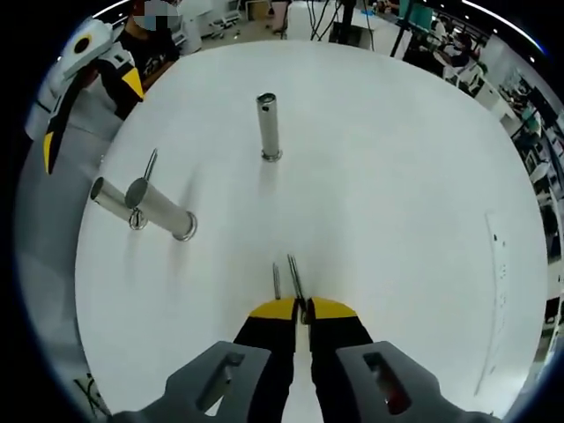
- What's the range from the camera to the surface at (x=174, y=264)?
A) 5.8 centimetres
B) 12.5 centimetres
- B
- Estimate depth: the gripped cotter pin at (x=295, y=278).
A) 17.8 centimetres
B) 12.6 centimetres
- B
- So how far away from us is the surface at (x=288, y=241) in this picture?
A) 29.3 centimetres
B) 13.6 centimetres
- B
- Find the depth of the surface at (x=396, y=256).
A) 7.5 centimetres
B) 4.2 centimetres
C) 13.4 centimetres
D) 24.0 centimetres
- C
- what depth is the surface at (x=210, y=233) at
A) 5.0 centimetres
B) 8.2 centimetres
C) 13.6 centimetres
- C
